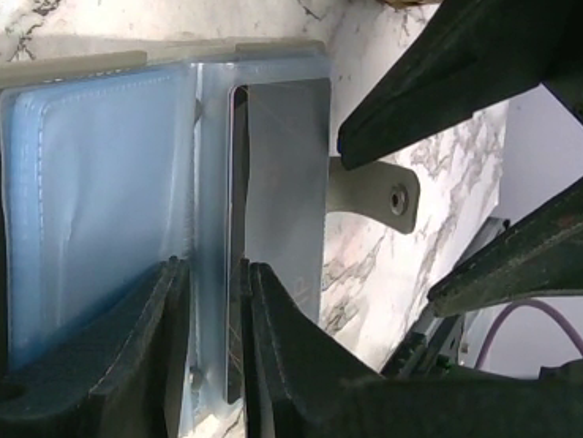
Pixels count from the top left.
> Looking at this photo, what's the depth of the spot at 76,89? No need to be exact.
The range from the camera to the spot at 76,89 is 0.10 m.
> Looking at this photo, what's the depth of the spot at 386,182? No need to be exact.
The range from the camera to the spot at 386,182 is 0.21 m.
> Looking at this photo, what's the depth of the spot at 247,154? No need to be exact.
The range from the camera to the spot at 247,154 is 0.15 m.
